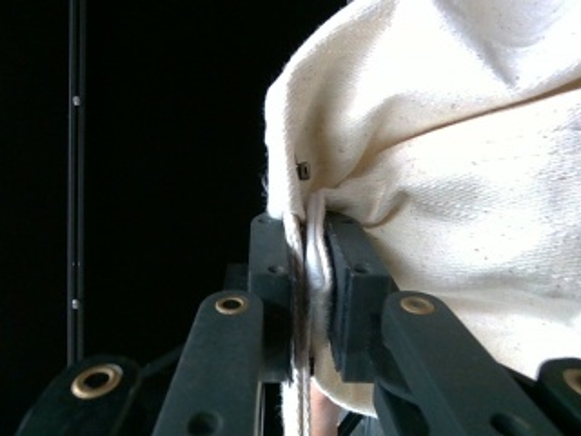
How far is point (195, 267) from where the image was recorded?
3.958ft

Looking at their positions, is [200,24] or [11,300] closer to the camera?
[11,300]

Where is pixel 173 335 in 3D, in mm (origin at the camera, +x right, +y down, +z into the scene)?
(-361, 360, 1193)

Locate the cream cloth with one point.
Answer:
(465, 182)

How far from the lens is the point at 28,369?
1.016m

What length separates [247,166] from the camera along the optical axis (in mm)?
1259

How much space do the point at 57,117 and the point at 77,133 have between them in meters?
0.062

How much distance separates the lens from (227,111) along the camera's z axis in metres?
1.226

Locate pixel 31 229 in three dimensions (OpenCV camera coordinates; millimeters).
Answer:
(-676, 31, 988)

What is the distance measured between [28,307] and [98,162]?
16.87 inches

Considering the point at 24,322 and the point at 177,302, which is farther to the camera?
the point at 177,302

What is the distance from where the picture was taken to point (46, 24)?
979 mm

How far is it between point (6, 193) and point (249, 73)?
2.536 ft

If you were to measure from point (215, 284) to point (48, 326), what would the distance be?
0.474 m

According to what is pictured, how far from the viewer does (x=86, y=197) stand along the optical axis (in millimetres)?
1048

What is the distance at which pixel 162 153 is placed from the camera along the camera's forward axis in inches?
44.93

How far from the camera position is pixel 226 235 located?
1.242 metres
